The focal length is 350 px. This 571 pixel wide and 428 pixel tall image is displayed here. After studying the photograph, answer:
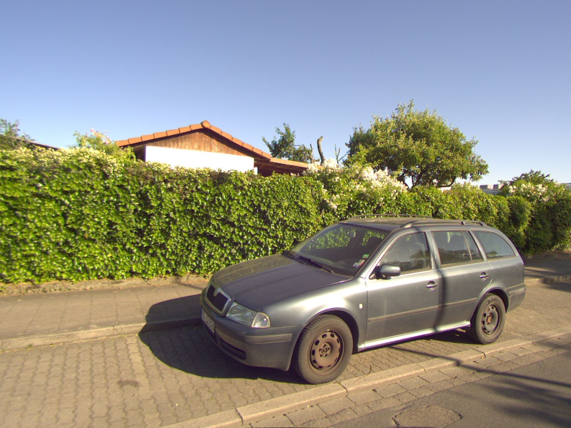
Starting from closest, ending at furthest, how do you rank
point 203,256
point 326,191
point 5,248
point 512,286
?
1. point 512,286
2. point 5,248
3. point 203,256
4. point 326,191

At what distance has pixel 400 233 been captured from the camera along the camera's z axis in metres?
3.90

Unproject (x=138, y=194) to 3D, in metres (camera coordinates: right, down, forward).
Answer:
(-2.49, -0.32, 5.95)

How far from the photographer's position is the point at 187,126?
10176 millimetres

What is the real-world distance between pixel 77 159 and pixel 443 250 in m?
5.58

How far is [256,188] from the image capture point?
6.64 metres

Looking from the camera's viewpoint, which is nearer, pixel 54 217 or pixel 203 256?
pixel 54 217

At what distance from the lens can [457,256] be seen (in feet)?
15.4

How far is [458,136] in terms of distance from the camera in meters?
11.8

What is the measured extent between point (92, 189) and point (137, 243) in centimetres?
108

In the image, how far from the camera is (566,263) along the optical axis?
1022cm

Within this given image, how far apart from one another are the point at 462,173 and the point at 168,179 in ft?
34.7

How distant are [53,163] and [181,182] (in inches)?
75.8

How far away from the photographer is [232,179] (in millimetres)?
6472

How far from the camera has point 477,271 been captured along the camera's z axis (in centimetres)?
426

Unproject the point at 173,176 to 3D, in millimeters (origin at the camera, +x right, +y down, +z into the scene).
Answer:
(-1951, -630, 6120)

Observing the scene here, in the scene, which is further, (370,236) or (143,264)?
(143,264)

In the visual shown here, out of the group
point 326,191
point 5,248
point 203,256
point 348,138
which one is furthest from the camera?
point 348,138

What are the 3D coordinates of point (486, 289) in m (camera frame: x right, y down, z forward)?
(2.56, 0.92, 4.45)

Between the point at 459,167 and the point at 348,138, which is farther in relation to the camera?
the point at 348,138

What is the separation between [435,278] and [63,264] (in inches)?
211

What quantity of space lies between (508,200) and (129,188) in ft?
35.3

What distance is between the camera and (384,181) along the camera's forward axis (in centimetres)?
741
